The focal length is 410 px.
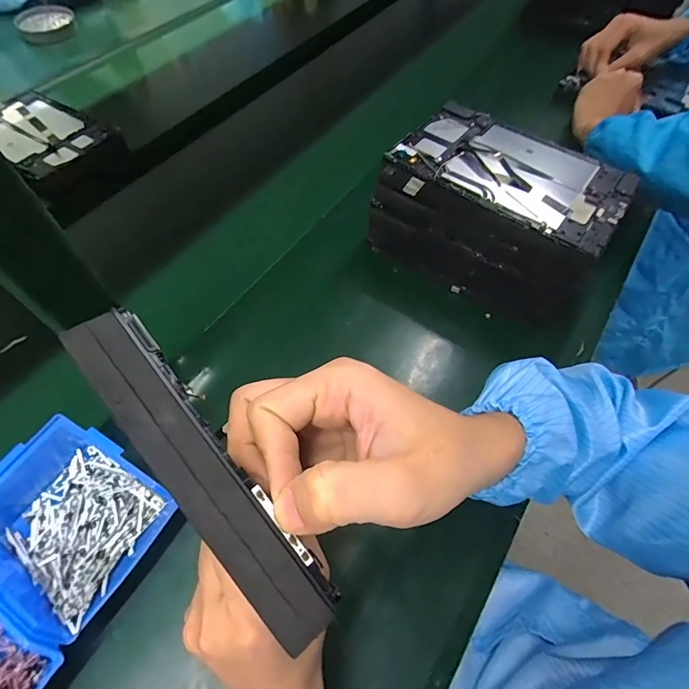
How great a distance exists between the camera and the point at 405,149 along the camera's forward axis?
457 mm

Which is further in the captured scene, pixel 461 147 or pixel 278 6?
pixel 278 6

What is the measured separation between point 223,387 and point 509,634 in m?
0.393

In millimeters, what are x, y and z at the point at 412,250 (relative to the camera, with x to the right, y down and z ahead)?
(84, -116, 506)

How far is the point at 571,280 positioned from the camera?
0.424 m

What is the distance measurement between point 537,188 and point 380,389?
1.156 feet

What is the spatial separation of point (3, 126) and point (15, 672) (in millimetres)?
753

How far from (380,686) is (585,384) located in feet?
0.957

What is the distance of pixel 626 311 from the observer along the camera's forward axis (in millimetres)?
751

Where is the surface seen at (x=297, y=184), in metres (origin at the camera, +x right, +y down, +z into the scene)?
(-0.072, -0.244, 0.624)

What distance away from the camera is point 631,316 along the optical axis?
750mm

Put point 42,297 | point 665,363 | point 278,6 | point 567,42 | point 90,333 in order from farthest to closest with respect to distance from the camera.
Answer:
point 278,6, point 665,363, point 567,42, point 42,297, point 90,333

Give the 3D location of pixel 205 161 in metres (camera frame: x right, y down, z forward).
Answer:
(-0.223, -0.293, 0.656)

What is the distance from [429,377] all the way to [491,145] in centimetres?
27.4

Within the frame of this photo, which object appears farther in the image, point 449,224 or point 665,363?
point 665,363

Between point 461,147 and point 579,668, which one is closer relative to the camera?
point 579,668

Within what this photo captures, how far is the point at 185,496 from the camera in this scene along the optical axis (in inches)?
5.98

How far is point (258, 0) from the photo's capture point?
61.06 inches

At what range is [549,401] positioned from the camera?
249 millimetres

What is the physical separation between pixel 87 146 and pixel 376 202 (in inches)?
19.10

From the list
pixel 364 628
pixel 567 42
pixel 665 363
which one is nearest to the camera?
pixel 364 628

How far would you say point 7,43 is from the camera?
95.4cm

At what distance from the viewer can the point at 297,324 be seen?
0.502m
